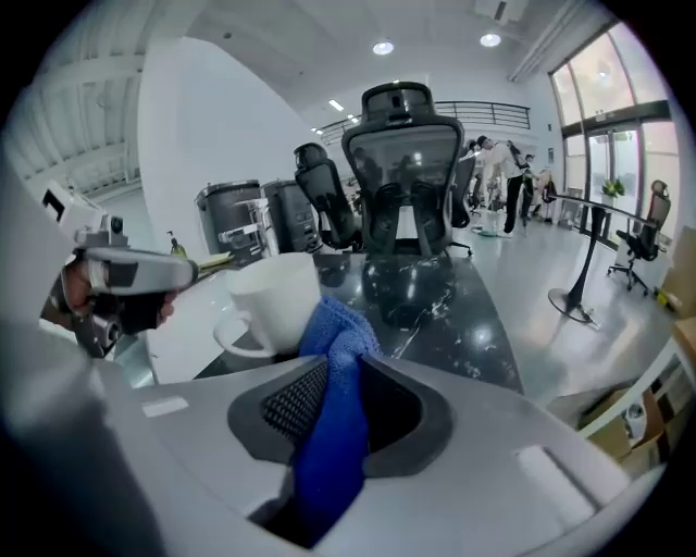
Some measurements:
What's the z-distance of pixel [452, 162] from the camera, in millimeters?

529

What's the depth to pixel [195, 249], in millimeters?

1147

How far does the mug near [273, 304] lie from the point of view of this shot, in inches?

4

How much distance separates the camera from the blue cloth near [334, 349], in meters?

0.11

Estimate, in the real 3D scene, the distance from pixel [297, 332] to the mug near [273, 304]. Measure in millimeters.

32

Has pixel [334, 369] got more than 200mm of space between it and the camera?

No.

